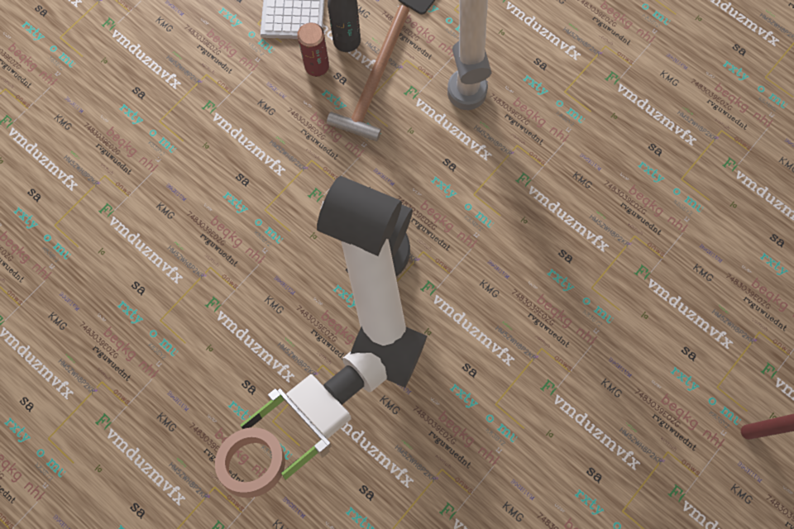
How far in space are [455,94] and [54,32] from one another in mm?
870

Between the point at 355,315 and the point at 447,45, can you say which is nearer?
the point at 355,315

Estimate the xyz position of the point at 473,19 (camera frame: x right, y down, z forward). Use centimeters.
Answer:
(13.1, -42.1, 150.1)

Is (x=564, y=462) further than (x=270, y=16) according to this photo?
No

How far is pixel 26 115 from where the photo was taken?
182.2cm

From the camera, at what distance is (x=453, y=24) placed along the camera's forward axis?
187.1 cm

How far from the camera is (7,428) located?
1652mm

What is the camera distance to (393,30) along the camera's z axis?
6.034 feet

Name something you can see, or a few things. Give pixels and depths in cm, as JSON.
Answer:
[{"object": "hammer", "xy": [371, 84], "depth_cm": 180.7}, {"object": "can", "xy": [313, 49], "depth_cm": 172.6}]

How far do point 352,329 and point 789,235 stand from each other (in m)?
0.887

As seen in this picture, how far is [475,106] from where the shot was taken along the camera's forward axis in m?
1.804

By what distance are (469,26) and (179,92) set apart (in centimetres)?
66.1

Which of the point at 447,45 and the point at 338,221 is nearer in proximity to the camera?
the point at 338,221

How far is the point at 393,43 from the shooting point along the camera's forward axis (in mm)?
1836

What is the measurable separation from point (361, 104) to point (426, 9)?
10.52 inches

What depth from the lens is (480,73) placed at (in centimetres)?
168.2

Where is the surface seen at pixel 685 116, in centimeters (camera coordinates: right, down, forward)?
(59.6, -30.5, 181.0)

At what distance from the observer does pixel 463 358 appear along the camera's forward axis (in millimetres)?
1681
